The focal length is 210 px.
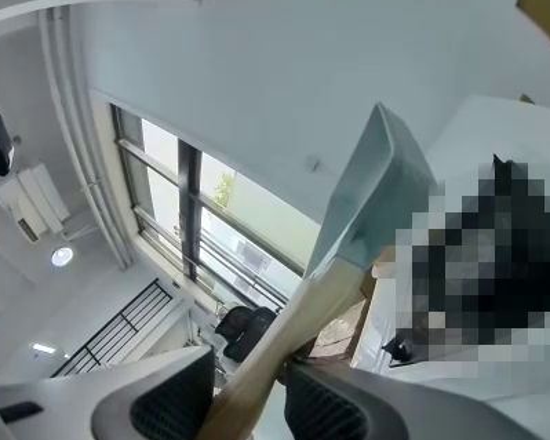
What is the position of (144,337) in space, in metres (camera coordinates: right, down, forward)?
(-3.295, 2.941, 4.133)

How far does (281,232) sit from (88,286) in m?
5.847

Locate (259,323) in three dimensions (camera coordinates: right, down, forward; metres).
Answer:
(-0.090, 0.678, 1.260)

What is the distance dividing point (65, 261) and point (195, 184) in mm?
4191

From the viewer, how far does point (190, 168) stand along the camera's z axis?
93.58 inches

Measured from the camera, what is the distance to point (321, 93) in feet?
3.556

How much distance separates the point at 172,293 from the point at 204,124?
4.992m

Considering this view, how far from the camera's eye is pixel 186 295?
4.525 meters

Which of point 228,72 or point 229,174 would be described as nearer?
point 228,72

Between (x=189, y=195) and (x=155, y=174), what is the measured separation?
36.03 inches

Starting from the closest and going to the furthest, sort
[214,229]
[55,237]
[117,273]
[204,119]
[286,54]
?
[286,54] → [204,119] → [214,229] → [55,237] → [117,273]

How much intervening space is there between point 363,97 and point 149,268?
6.332m

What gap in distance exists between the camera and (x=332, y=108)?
110.2 centimetres

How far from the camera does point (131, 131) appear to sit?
2779 mm

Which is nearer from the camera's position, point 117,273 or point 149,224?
point 149,224

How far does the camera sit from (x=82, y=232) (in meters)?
3.761

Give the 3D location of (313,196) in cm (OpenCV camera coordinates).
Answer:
(27.1, -16.6, 146.9)

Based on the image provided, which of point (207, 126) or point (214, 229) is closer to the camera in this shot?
point (207, 126)

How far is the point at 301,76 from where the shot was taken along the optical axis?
1.081 metres

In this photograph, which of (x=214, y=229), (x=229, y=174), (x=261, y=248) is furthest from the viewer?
(x=214, y=229)

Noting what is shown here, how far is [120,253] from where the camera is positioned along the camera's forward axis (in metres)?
4.837

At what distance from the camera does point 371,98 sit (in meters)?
0.977

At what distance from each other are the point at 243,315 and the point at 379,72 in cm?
159.3
